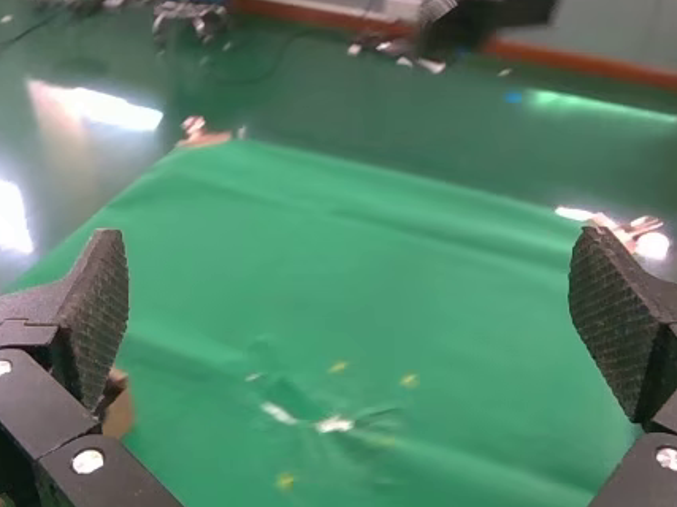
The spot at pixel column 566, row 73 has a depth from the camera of 307 centimetres.
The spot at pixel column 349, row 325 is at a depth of 68 centimetres.
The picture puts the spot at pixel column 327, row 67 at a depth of 306 centimetres.
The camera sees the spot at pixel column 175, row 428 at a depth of 57 centimetres.
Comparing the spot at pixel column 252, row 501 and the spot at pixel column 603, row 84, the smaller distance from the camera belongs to the spot at pixel column 252, row 501.
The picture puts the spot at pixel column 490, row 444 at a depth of 59 centimetres.
